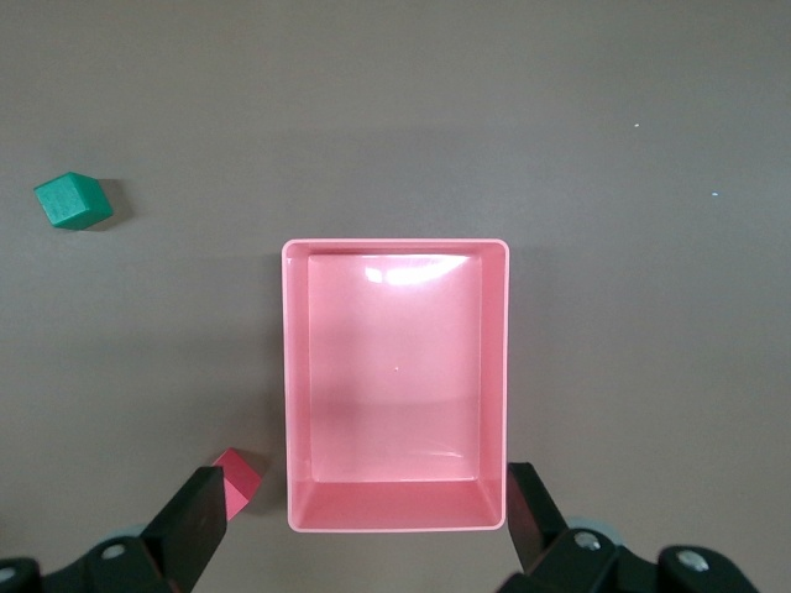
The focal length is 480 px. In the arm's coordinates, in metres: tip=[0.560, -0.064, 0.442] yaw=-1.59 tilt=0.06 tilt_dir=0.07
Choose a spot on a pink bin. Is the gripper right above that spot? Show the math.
Pink bin: pixel (397, 321)
Going straight down, the gripper lands at: (388, 327)
Offset right in the picture ≈ 0.011 m
Offset up in the picture ≈ 0.007 m
Picture right, in the arm's axes = (cos(yaw), sin(yaw)) = (cos(-1.59), sin(-1.59)) = (-0.019, -1.000)
Picture up, in the arm's axes = (-sin(yaw), cos(yaw)) = (1.000, -0.019)
Move = offset right × picture right + offset up × picture up = 0.011 × (-0.019, -1.000) + 0.007 × (1.000, -0.019) = (0.007, -0.011) m
New position = tip + move = (0.560, -0.064) + (0.007, -0.011) = (0.567, -0.075) m
Length of the move = √(0.007² + (-0.011)²) = 0.013 m
Lined up (within 0.02 m)? 0.013 < 0.02, so yes
